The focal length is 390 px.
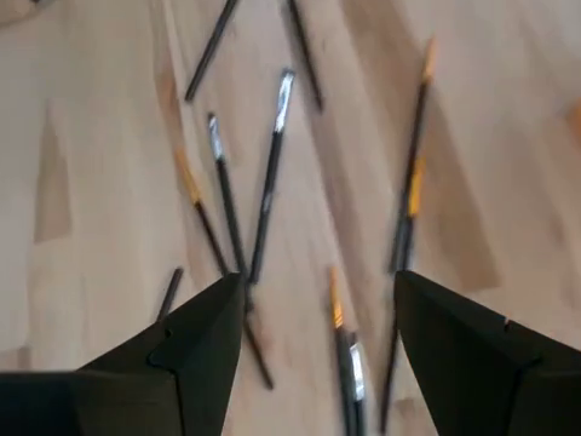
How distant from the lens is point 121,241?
272 mm

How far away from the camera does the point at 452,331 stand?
0.076m

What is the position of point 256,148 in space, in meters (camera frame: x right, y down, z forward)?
(-0.024, -0.048, 0.271)

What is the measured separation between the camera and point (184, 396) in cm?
6.1

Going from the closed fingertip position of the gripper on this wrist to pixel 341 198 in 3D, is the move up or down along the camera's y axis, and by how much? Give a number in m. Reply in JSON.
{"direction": "up", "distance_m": 0.031}

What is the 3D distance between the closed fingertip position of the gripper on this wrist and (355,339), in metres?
0.139

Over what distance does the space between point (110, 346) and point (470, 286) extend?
23.1 cm

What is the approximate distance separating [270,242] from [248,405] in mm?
100

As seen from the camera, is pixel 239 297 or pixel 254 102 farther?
pixel 254 102

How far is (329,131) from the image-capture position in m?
0.265

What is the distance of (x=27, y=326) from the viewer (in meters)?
0.269

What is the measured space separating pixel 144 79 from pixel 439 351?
0.291 metres

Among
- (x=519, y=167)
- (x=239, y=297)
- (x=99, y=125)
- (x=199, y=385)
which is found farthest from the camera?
(x=99, y=125)

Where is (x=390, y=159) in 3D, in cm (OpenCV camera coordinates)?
(6.5, -3.8, 25.5)

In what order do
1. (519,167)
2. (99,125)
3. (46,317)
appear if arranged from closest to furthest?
(519,167) < (46,317) < (99,125)

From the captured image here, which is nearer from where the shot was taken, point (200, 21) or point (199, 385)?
point (199, 385)

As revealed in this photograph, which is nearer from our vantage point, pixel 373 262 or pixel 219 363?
pixel 219 363

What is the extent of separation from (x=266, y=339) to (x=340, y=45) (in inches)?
8.15

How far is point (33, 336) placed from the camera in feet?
0.876

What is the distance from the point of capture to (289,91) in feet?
0.902

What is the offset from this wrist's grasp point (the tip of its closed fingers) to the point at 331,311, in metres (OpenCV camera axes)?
(0.015, 0.039, 0.131)

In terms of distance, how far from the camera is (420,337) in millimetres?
89

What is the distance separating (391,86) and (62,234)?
0.834 ft

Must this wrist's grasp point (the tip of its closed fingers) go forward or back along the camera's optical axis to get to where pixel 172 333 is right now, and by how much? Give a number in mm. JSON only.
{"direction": "back", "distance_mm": 40}

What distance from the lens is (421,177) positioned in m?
0.249

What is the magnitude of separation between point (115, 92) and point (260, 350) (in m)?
0.220

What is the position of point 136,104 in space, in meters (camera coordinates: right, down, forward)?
(-0.116, -0.085, 0.293)
